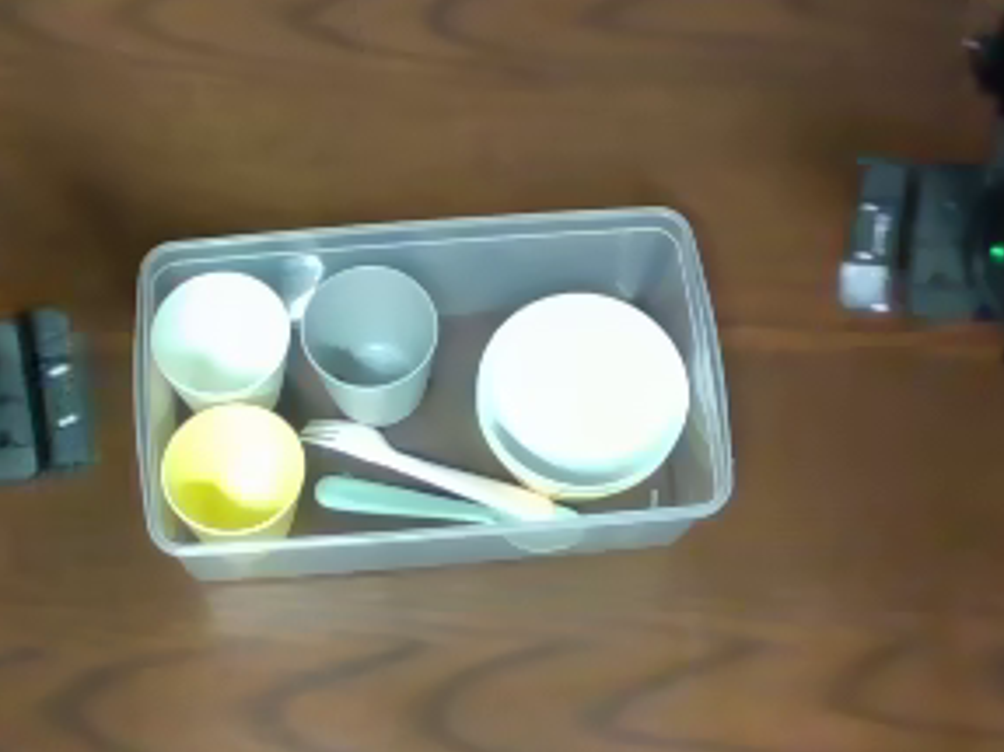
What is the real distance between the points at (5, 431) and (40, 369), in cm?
3.2
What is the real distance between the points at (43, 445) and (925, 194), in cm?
38.8
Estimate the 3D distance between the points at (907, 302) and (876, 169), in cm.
6.1
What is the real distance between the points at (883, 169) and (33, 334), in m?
0.376
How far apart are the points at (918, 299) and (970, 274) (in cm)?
2.4
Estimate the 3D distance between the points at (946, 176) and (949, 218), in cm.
1.8
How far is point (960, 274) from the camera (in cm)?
69.3
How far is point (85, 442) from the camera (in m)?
0.653
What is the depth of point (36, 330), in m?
0.654
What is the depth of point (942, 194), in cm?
68.6
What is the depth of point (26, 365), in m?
0.629
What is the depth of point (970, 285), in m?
0.694
